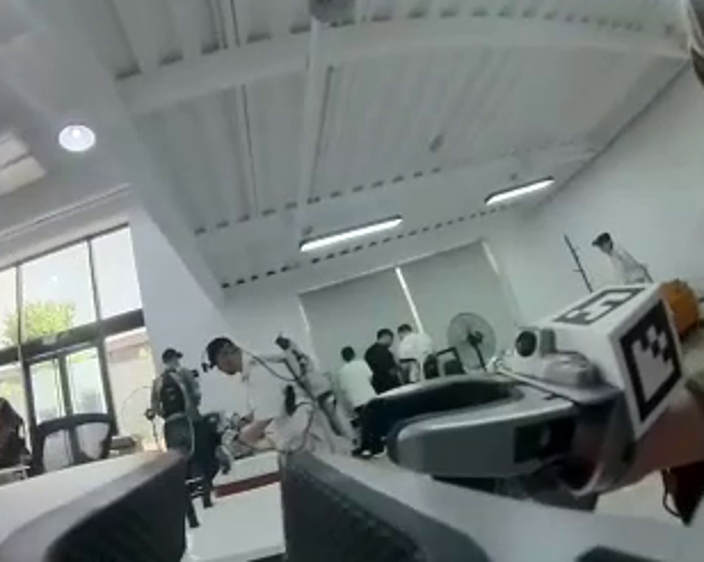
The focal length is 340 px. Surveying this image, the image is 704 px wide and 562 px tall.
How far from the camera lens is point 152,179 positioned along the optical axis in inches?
73.67

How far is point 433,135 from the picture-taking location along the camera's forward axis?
3282 millimetres

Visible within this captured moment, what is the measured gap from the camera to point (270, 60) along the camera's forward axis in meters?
1.603

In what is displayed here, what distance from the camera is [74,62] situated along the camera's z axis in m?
0.964

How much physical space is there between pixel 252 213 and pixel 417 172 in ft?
6.090

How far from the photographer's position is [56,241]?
4608mm

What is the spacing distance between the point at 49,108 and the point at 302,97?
14.321ft

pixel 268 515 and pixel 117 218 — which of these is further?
pixel 117 218

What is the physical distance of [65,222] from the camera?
14.934 feet

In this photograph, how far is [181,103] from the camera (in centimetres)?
171.9

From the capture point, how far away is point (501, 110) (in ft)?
10.905

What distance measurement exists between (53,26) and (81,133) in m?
3.888

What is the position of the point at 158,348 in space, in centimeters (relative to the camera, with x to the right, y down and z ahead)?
(-272.9, 100.2, 437.5)

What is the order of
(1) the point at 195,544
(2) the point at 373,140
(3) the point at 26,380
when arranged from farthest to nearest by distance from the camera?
(3) the point at 26,380 > (2) the point at 373,140 > (1) the point at 195,544

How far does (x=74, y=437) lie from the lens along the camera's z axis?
2.619 feet

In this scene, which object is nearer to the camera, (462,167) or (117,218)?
(462,167)

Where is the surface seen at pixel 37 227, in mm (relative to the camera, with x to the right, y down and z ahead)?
(-5275, -1002, 4264)

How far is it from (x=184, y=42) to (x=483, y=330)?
4882mm

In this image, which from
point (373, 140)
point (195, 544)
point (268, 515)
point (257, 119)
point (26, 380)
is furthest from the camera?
point (26, 380)

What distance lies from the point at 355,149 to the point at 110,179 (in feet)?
13.673

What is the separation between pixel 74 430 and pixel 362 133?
2.821 meters

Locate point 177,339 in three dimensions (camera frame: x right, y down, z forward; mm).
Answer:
(-2471, 862, 4479)

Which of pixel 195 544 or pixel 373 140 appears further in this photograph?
pixel 373 140
